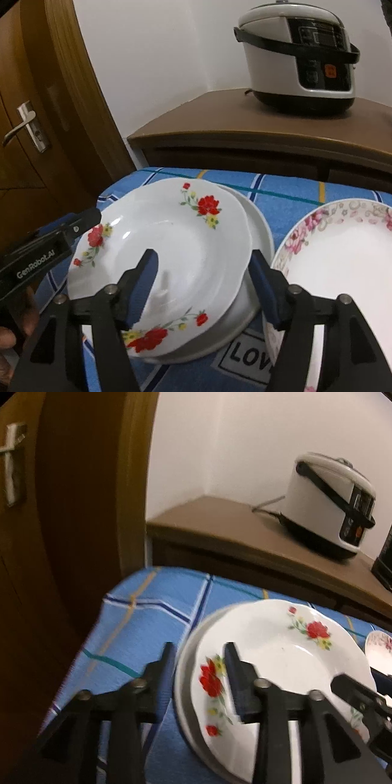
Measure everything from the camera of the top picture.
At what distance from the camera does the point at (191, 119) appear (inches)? I'd estimate 13.5 inches.
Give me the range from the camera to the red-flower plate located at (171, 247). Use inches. That's 6.6 inches.
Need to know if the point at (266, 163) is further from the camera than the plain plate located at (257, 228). yes
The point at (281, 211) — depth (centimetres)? Maybe 17.1 centimetres.
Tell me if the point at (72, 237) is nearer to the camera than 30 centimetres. yes
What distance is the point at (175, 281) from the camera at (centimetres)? The camera is 13.9 centimetres from the point at (175, 281).
